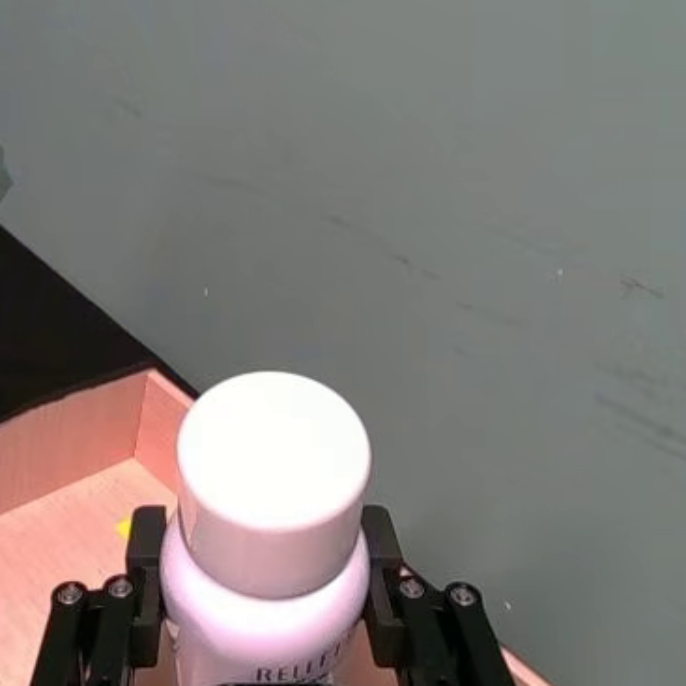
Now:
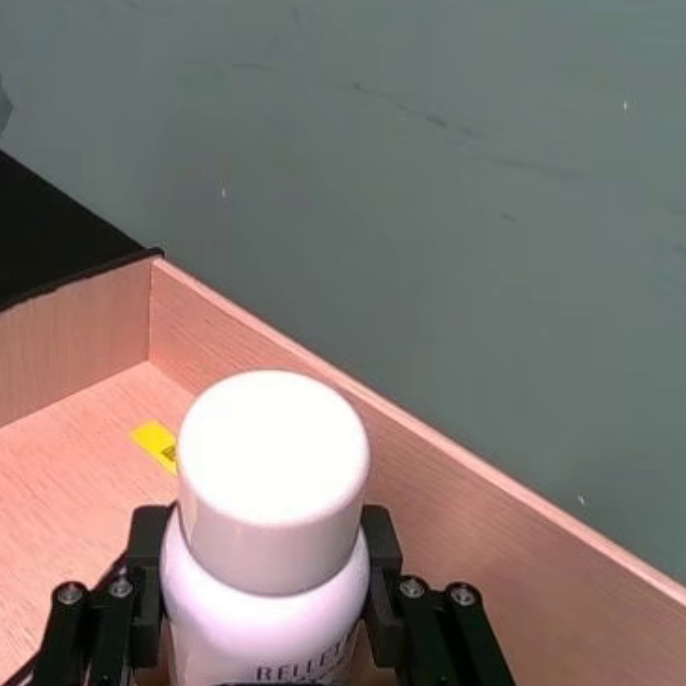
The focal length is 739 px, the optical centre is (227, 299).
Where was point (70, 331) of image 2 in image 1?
[70, 432]
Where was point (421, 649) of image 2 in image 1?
on the gripper
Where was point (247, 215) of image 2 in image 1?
[226, 315]
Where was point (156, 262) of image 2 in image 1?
[151, 375]
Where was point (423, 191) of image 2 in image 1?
[386, 317]
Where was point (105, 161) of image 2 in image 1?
[96, 247]
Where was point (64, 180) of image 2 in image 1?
[54, 257]
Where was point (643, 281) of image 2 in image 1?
[568, 420]
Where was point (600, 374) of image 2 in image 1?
[529, 496]
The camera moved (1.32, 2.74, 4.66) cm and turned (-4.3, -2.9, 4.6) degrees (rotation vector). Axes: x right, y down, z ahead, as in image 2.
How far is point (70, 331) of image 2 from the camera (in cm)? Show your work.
Match in image 1: (70, 432)
Lens distortion: small
Corrected for the turn = (70, 432) rotated by (4.3, 2.9, -4.6) degrees = (119, 385)
Shift in y = 385 - 331 = 54 px
Pixels from centre = 385 - 299 = 86 px
Depth = (focal length * move down - pixels from centre * move ahead) / shift = (739 * 2.74 - 86 * 4.66) / 54 = (2024.86 - 400.76) / 54 = 1624.1 / 54 = 30.1 cm
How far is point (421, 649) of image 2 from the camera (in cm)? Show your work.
Match in image 1: it moves with the camera, so can't triangulate
Depth by eye: about 12.7 cm
